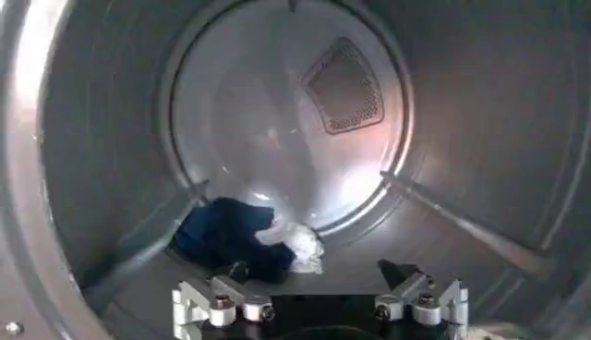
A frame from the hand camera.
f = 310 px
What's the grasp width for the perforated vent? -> 1.2 cm.
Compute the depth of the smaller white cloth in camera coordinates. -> 5.7 cm.
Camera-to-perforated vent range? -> 5.9 cm.
